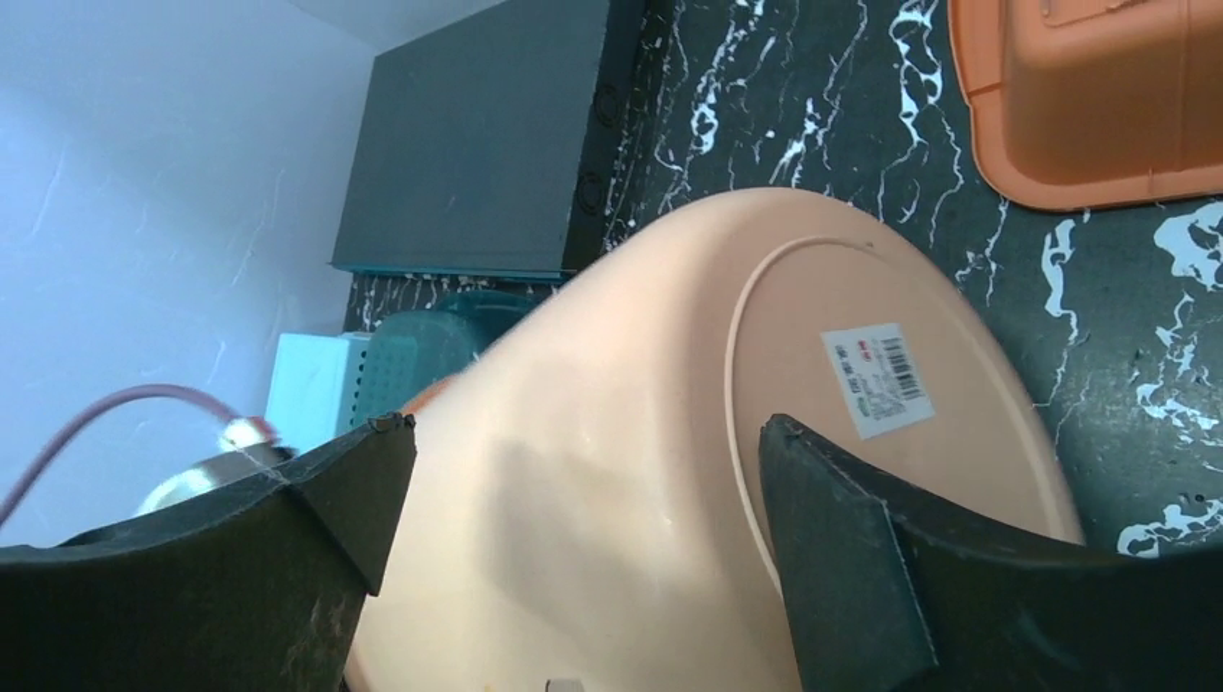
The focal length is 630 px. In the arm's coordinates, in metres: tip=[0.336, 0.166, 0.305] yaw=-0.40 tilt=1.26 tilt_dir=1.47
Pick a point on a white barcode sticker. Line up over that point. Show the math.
White barcode sticker: at (860, 356)
Going straight down, the gripper lands at: (594, 428)
Gap right in the picture ≈ 0.038 m
Gap up in the picture ≈ 0.027 m
Picture right, in the arm's axes = (cos(yaw), sin(yaw)) = (cos(-0.40), sin(-0.40)) = (0.921, -0.389)
Picture up, in the arm's axes = (-sin(yaw), cos(yaw)) = (0.389, 0.921)
Move = gap right * picture right + gap up * picture up = 0.038 * (0.921, -0.389) + 0.027 * (0.389, 0.921) = (0.046, 0.010) m
Goal = tip + move = (0.336, 0.166) + (0.046, 0.010) = (0.382, 0.176) m
Length of the move = sqrt(0.046^2 + 0.010^2) = 0.047 m
Lined up before the move (within 0.02 m)? 0.047 >= 0.02, so no
